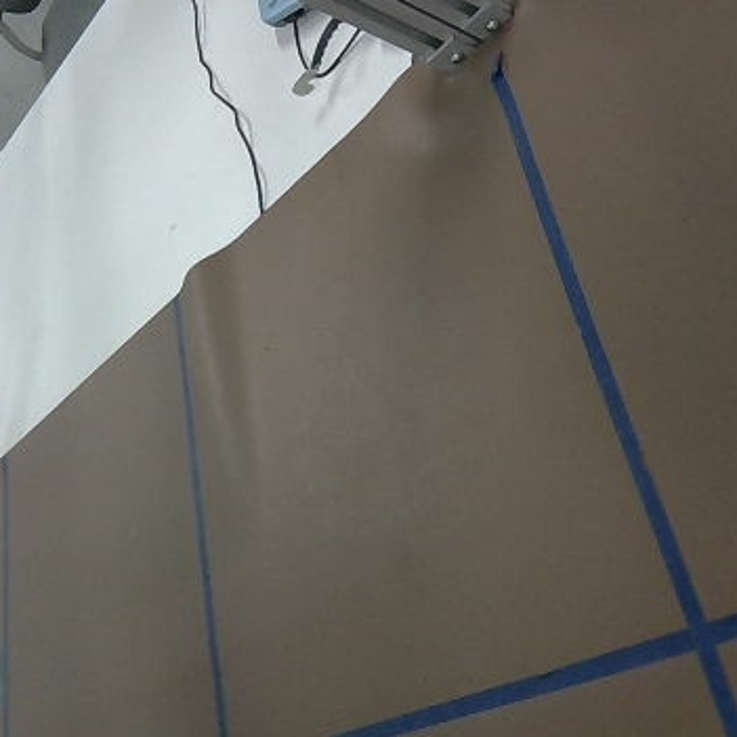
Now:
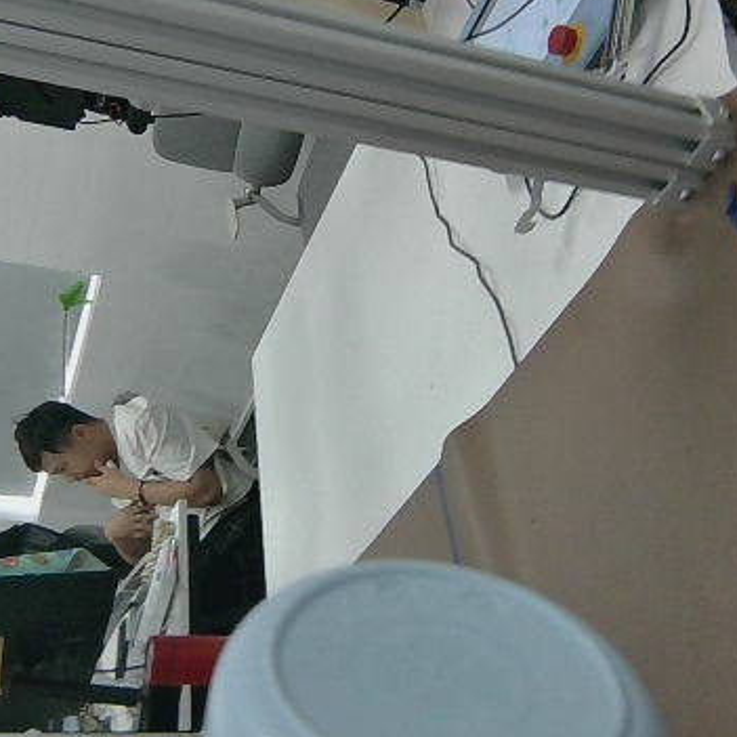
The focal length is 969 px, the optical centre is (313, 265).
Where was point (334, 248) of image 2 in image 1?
[86, 82]
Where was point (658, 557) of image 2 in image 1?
[379, 382]
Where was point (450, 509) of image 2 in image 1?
[185, 337]
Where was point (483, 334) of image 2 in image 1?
[233, 182]
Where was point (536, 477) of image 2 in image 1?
[275, 310]
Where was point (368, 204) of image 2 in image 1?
[129, 40]
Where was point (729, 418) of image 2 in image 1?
[462, 264]
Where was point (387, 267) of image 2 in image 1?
[141, 107]
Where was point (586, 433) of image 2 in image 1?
[329, 271]
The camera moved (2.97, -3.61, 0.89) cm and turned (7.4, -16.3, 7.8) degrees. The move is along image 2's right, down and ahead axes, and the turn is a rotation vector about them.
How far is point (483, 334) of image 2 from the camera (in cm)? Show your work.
In image 1: (233, 182)
Lens distortion: small
Corrected for the turn = (233, 182) rotated by (-7.4, 16.3, -7.8) degrees = (509, 300)
Disparity in y = 300 − 334 = -34 px
Pixels from centre = 300 − 265 = 35 px
Depth = (focal length × move down − pixels from centre × move ahead) ÷ disparity = (969 × (-3.61) − 35 × 0.89) ÷ (-34) = (-3498.09 − 31.15) ÷ (-34) = -3529.24 ÷ (-34) = 103.8 cm
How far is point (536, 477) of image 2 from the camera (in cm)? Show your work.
In image 1: (275, 310)
Lens distortion: small
Corrected for the turn = (275, 310) rotated by (-7.4, 16.3, -7.8) degrees = (572, 426)
Disparity in y = 426 − 477 = -51 px
Pixels from centre = 426 − 265 = 161 px
Depth = (focal length × move down − pixels from centre × move ahead) ÷ disparity = (969 × (-3.61) − 161 × 0.89) ÷ (-51) = (-3498.09 − 143.29) ÷ (-51) = -3641.38 ÷ (-51) = 71.4 cm
